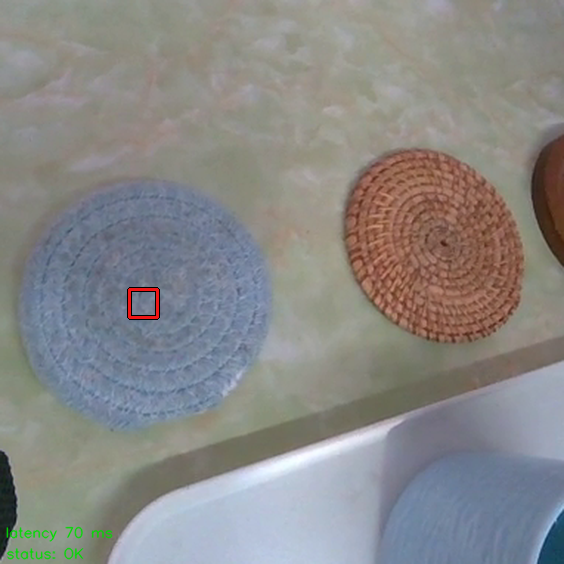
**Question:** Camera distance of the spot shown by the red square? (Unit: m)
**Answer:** 0.245 m

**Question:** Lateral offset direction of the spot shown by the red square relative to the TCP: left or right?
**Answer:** left

